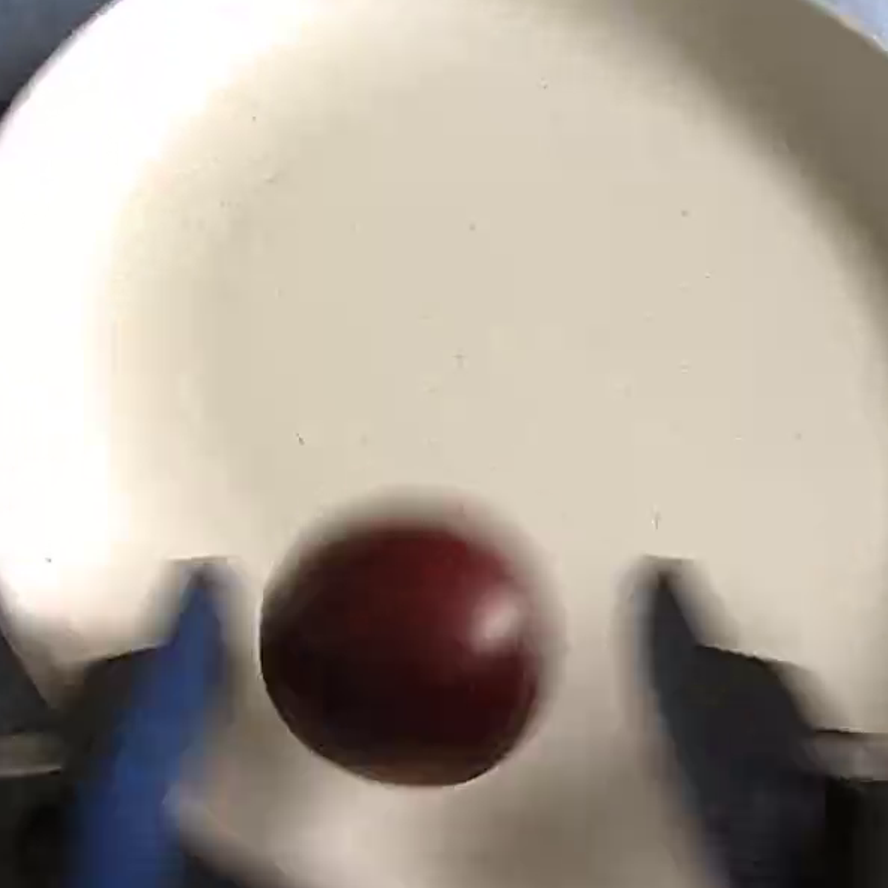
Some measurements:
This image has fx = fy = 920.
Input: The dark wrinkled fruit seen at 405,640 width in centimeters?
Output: 3cm.
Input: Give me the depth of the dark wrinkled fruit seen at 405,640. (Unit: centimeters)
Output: 10cm.
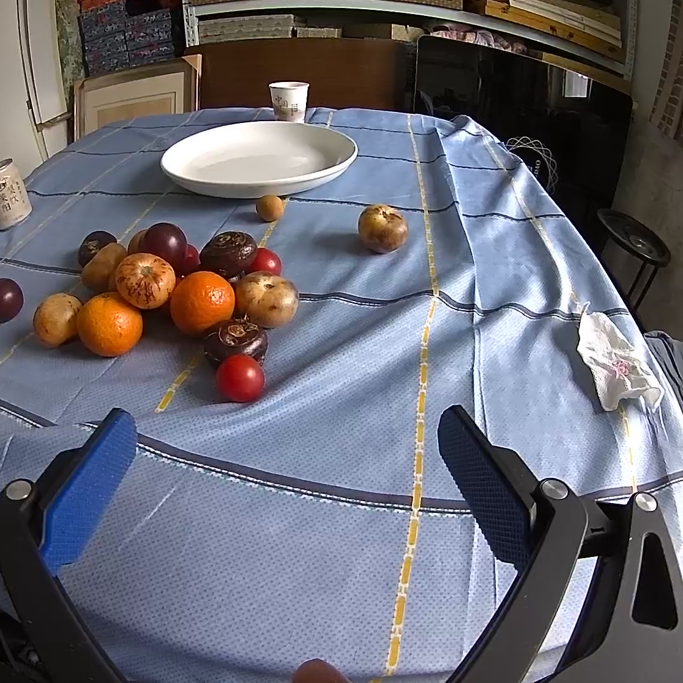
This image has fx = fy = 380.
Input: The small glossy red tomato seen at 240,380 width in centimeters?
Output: 3cm.
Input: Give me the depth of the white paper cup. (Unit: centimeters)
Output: 60cm.
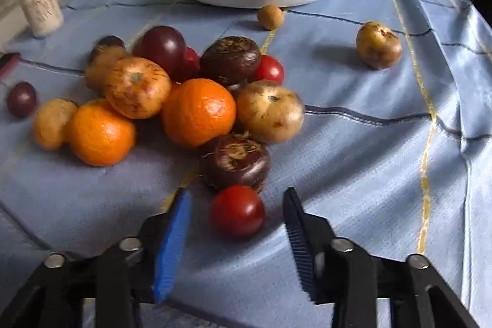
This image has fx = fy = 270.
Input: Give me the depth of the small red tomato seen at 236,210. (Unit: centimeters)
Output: 12cm.
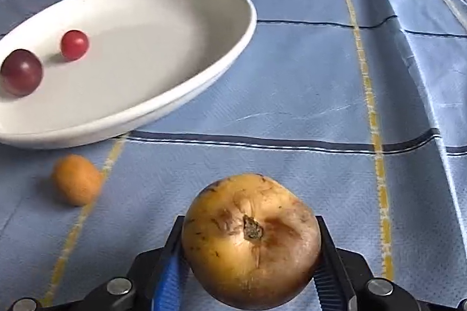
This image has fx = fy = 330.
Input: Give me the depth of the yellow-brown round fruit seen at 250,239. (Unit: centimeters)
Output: 9cm.
